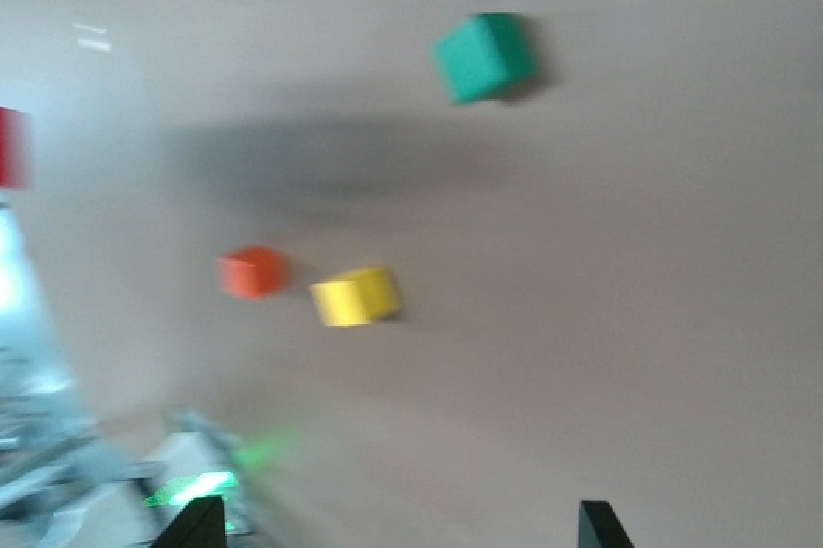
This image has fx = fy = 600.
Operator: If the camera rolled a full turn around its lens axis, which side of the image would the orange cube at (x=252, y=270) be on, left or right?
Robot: Left.
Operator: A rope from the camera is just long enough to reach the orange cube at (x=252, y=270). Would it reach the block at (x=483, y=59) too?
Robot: Yes.
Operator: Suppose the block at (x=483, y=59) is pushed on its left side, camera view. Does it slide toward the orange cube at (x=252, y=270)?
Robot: No.
